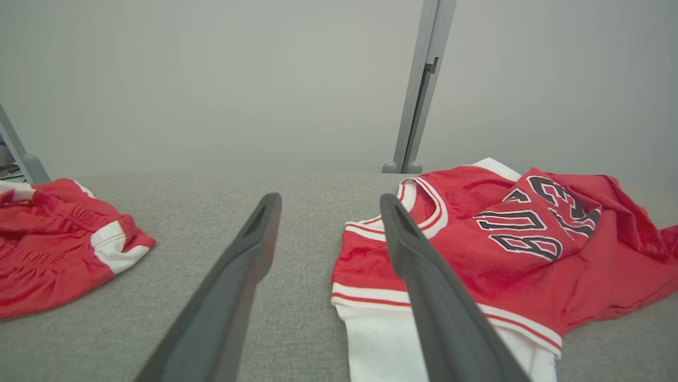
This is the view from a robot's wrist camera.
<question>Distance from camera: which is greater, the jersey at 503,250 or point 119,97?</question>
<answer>point 119,97</answer>
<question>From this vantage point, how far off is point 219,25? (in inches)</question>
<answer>about 20.4 inches</answer>
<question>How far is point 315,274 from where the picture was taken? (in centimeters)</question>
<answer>about 22.3 centimeters</answer>
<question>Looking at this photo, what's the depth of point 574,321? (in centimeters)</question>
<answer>about 18.0 centimeters</answer>
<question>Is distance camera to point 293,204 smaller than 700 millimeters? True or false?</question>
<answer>true</answer>
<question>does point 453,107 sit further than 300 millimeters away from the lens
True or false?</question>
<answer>true</answer>
